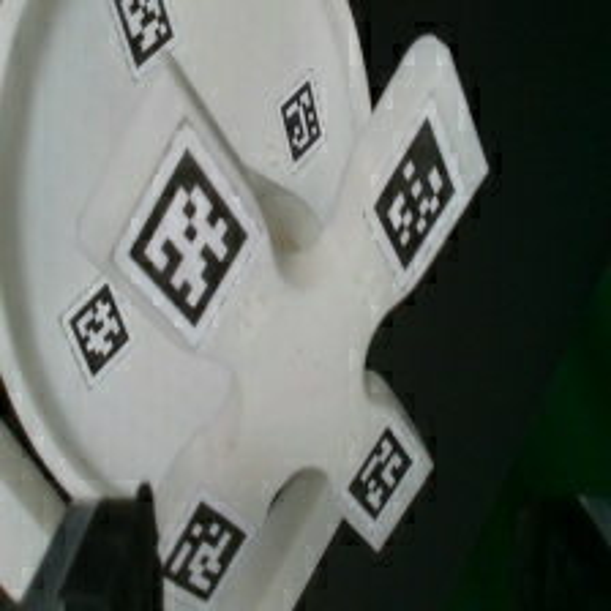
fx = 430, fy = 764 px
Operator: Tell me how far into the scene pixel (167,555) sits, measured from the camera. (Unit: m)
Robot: 0.130 m.
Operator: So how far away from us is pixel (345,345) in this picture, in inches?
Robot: 5.1 in.
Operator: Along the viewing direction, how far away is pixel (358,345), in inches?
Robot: 5.2 in.
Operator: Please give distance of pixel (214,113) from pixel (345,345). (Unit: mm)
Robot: 124 mm.
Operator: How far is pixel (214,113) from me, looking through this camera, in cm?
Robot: 22.0 cm.
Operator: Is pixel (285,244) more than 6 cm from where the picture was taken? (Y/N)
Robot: Y.
